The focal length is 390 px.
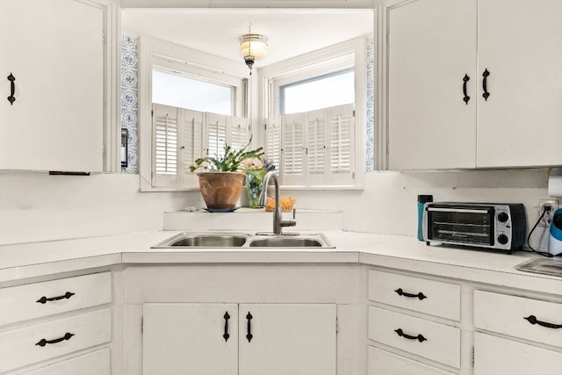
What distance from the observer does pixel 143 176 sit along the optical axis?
7.87 ft

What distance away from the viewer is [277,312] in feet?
5.62

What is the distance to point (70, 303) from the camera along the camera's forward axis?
5.09 feet

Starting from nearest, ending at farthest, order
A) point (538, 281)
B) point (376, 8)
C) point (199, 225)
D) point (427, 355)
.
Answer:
1. point (538, 281)
2. point (427, 355)
3. point (376, 8)
4. point (199, 225)

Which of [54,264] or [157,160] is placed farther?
[157,160]

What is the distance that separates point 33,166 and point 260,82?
5.71 ft

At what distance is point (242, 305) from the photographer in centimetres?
171

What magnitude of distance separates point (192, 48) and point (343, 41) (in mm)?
1014

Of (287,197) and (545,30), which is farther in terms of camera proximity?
(287,197)

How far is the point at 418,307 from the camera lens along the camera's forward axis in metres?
1.56

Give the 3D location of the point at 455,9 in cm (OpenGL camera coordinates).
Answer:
(77, 79, -172)

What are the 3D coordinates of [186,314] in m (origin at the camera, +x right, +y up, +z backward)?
(-0.42, -0.56, -1.71)

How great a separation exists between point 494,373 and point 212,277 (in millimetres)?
1139

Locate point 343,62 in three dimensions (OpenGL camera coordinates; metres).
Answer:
(0.42, 0.83, -2.58)

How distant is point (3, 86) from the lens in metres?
1.59

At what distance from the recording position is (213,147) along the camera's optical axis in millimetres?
2754

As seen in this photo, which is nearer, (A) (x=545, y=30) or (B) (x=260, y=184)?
(A) (x=545, y=30)

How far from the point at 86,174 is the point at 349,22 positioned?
1.71 m

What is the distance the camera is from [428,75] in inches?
71.1

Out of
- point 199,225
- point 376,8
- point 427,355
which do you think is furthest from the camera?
point 199,225

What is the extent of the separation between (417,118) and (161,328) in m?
1.52

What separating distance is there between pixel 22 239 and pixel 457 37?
2.26 m

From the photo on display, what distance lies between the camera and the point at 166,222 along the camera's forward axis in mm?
2463
